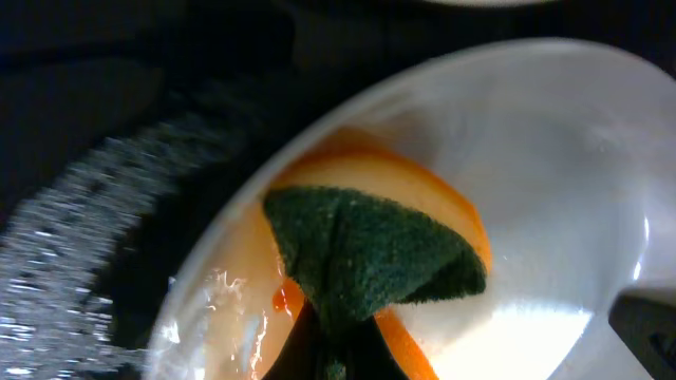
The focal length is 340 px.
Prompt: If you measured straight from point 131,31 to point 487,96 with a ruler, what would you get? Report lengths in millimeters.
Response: 95 millimeters

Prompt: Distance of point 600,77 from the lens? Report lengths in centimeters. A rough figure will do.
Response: 11 centimeters

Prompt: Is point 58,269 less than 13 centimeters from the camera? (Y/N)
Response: Y

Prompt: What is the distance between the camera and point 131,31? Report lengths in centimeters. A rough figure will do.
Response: 7 centimeters

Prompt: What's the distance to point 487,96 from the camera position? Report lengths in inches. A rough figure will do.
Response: 4 inches

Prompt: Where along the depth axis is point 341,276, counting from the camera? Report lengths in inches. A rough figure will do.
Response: 3 inches

